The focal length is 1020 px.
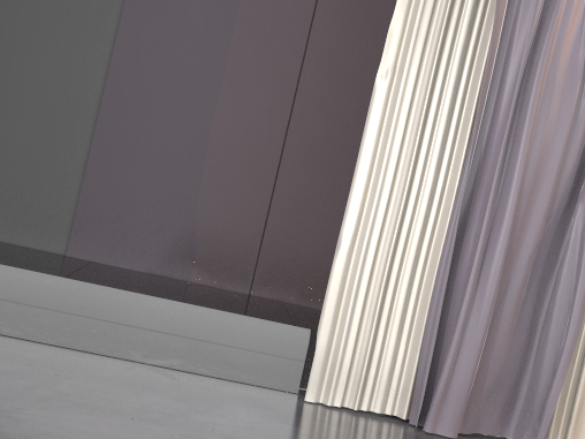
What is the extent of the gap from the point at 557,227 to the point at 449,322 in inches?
26.0

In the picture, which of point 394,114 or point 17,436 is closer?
point 17,436

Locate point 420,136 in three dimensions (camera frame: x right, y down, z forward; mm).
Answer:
(567, -366, 4472)

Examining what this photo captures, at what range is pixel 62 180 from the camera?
554 cm

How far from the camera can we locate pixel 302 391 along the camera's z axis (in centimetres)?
463

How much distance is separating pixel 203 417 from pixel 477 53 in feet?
6.60

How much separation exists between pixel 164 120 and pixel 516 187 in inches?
82.4

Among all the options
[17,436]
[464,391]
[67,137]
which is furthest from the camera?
[67,137]

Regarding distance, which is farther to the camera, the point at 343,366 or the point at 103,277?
the point at 103,277

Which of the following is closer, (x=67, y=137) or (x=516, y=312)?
(x=516, y=312)

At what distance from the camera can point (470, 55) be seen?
4.50m

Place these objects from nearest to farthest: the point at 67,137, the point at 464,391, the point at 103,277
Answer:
the point at 464,391 → the point at 103,277 → the point at 67,137

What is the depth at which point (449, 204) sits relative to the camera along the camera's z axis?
4492mm

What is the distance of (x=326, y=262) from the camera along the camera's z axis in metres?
5.64

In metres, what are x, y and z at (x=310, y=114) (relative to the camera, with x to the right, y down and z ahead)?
(0.10, -0.58, 5.61)

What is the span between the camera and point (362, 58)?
18.4 ft

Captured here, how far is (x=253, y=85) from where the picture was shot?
5582 millimetres

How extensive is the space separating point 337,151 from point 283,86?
46cm

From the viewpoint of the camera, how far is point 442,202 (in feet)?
14.8

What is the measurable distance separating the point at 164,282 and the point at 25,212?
2.90 feet

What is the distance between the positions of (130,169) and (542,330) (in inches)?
93.0

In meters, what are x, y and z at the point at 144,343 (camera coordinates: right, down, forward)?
(-0.65, 0.55, 4.57)

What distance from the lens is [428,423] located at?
170 inches
